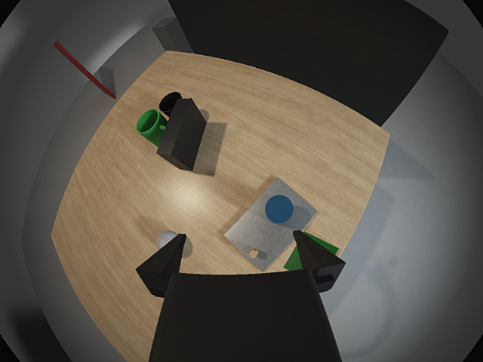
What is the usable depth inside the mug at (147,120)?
~0.083 m

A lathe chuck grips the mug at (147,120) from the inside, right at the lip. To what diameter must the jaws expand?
~0.067 m

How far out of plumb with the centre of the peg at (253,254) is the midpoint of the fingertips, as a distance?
~0.044 m

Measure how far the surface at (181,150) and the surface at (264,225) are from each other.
~0.233 m

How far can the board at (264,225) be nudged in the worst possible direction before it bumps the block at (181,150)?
~0.164 m

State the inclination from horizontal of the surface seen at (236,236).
~0 degrees

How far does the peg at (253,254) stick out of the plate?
~0.029 m

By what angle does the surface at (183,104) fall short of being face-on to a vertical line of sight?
~0 degrees

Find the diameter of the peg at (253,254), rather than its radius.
~0.015 m

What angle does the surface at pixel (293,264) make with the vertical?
~76 degrees

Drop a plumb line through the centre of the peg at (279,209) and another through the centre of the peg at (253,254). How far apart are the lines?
~0.094 m

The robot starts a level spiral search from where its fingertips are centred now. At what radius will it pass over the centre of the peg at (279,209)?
~0.054 m

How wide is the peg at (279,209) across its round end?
~0.048 m

